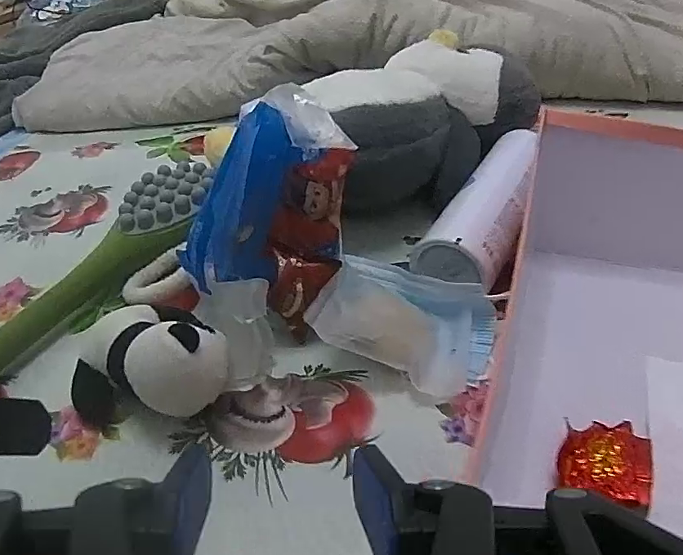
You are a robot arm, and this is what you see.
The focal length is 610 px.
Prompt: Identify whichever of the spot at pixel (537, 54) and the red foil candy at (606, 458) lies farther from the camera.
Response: the spot at pixel (537, 54)

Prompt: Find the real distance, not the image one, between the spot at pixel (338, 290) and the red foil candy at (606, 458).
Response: 19.1 centimeters

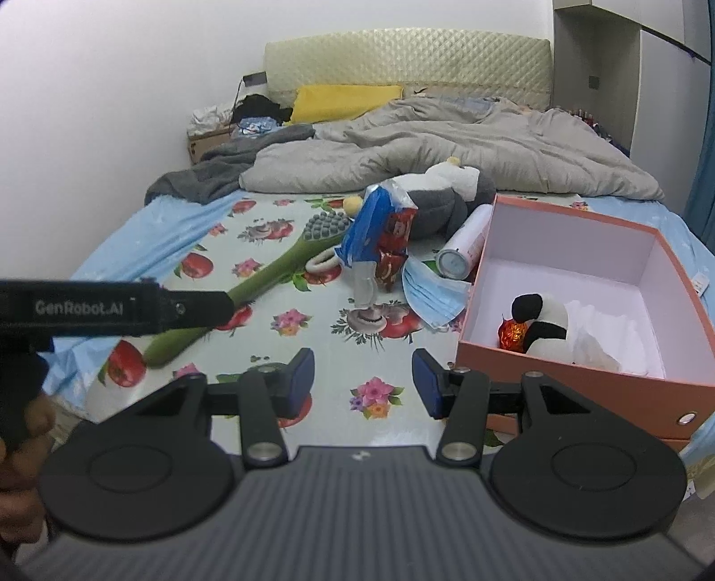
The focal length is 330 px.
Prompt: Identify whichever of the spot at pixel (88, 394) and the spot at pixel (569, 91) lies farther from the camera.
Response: the spot at pixel (569, 91)

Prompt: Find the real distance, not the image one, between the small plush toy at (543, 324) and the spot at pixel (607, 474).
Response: 31.8 centimeters

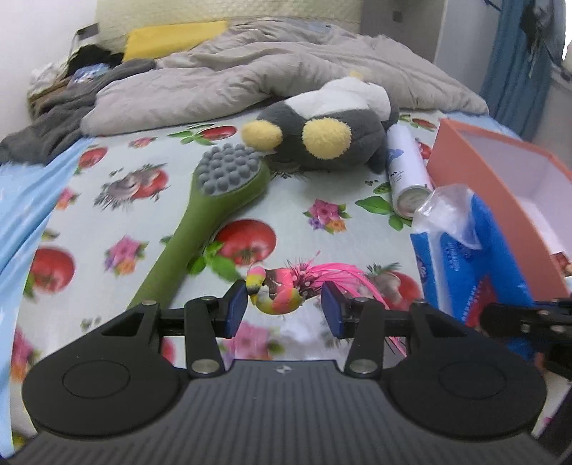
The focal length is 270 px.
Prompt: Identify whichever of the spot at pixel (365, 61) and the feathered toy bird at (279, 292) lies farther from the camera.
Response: the spot at pixel (365, 61)

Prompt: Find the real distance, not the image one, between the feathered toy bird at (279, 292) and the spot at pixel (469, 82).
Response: 246.0 centimeters

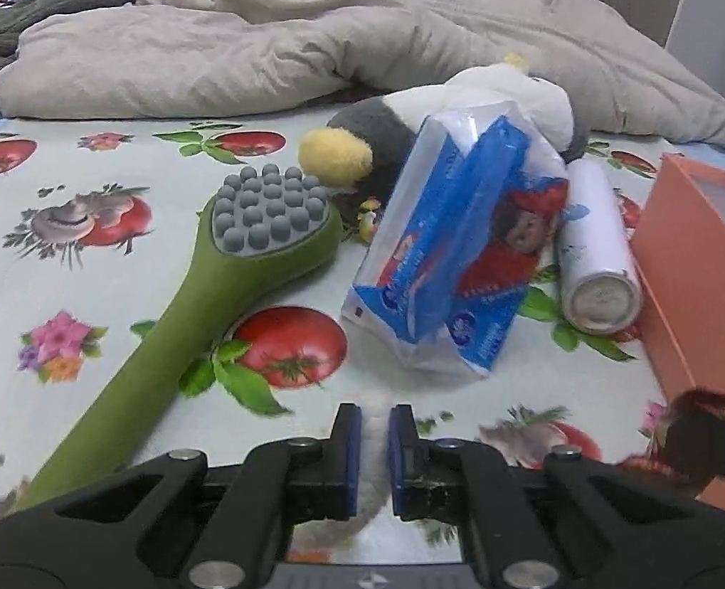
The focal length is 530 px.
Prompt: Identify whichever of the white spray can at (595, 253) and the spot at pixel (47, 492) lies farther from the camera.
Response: the white spray can at (595, 253)

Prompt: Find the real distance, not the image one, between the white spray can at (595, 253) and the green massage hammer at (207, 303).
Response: 26.5 centimeters

